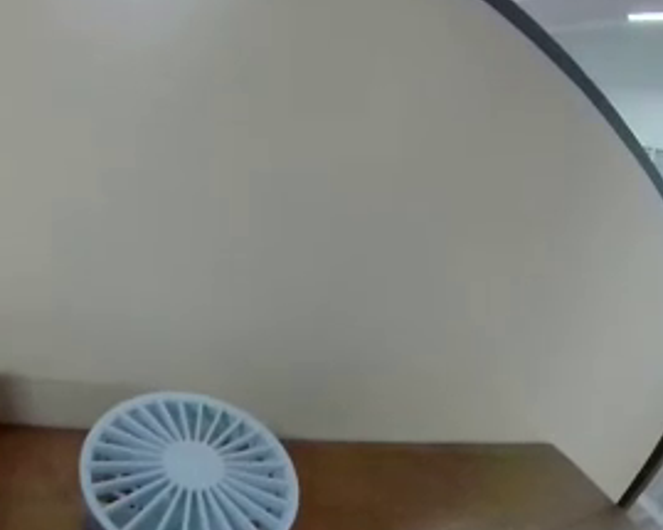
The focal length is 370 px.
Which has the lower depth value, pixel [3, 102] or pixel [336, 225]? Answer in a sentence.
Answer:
Pixel [3, 102] is nearer.
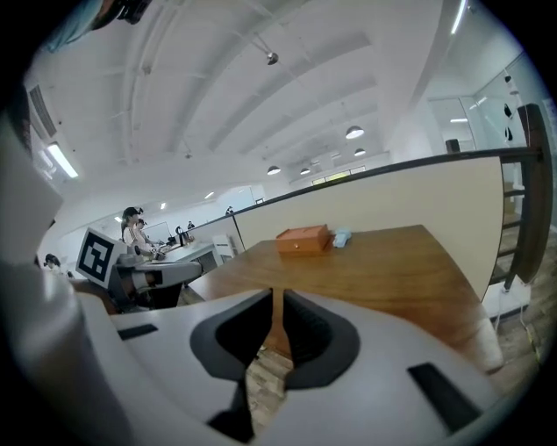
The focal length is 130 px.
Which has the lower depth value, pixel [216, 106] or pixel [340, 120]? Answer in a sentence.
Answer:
Pixel [216, 106] is nearer.
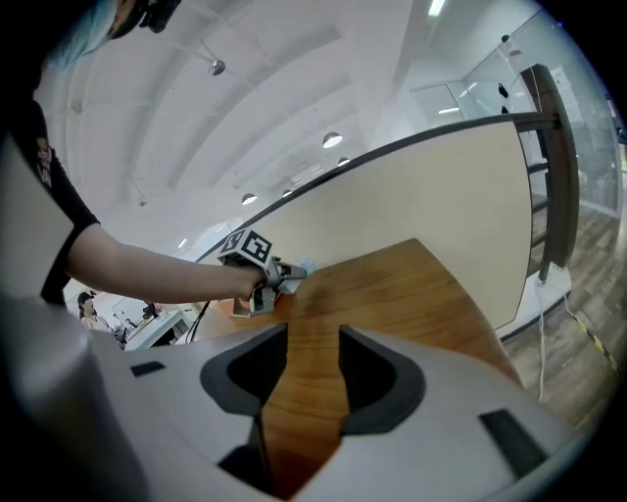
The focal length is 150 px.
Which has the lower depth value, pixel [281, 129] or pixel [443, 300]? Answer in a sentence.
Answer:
Pixel [443, 300] is nearer.
